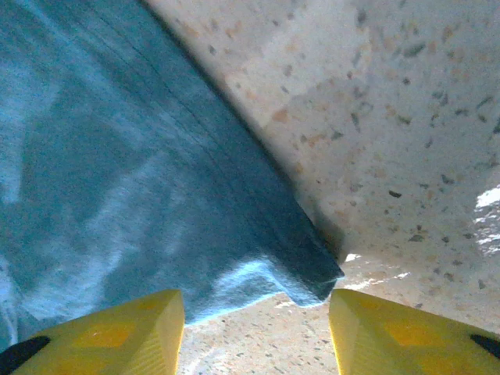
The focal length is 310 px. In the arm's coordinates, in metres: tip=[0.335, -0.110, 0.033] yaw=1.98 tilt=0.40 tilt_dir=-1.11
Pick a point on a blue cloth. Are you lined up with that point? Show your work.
Blue cloth: pixel (139, 191)
Going straight down, the gripper lands at: (273, 270)
Offset right in the image ≈ -0.061 m
Offset up in the image ≈ 0.015 m
Image right, in the arm's axes = (cos(yaw), sin(yaw)) = (cos(1.98), sin(1.98)) = (-0.398, 0.917)
Image up, in the arm's axes = (-sin(yaw), cos(yaw)) = (-0.917, -0.398)
Move = offset right × image right + offset up × image up = -0.061 × (-0.398, 0.917) + 0.015 × (-0.917, -0.398) = (0.011, -0.062) m
New position = tip + move = (0.335, -0.110) + (0.011, -0.062) = (0.346, -0.172) m
Length of the move = √(0.011² + (-0.062)²) = 0.063 m
Lined up (within 0.02 m)? 0.063 ≥ 0.02, so no
